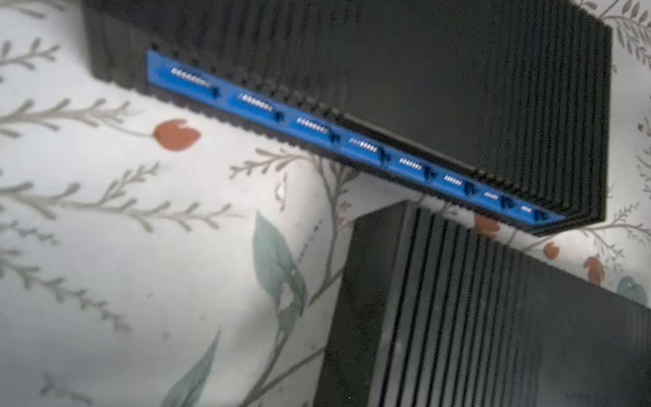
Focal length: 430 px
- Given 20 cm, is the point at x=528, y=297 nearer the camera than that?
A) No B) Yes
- B
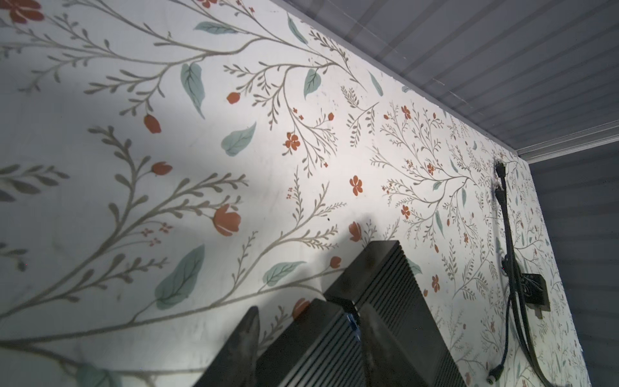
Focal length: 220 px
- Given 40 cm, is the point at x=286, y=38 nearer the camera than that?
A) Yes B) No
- A
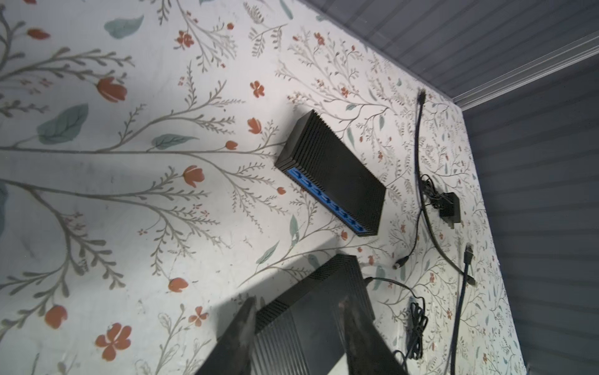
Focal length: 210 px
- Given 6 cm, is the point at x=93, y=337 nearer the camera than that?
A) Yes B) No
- B
